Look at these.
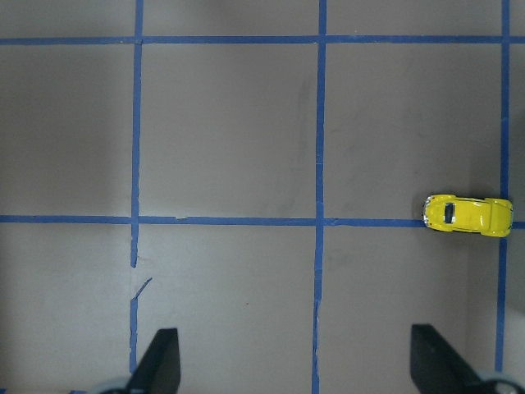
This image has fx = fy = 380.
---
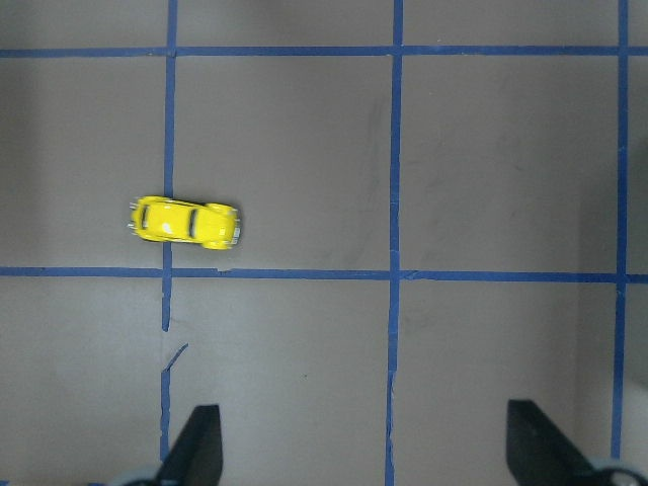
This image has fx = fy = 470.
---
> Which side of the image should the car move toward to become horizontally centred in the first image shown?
left
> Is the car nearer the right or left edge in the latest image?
left
